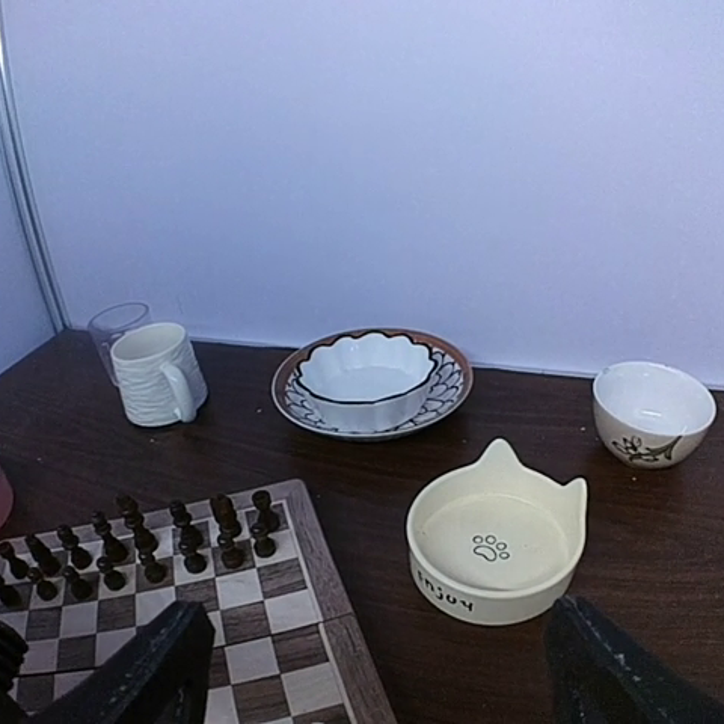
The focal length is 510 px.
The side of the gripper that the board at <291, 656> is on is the left.
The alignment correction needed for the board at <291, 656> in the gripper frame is 5.0 centimetres to the left and 18.8 centimetres down.
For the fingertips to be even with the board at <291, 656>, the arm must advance 11.4 centimetres.
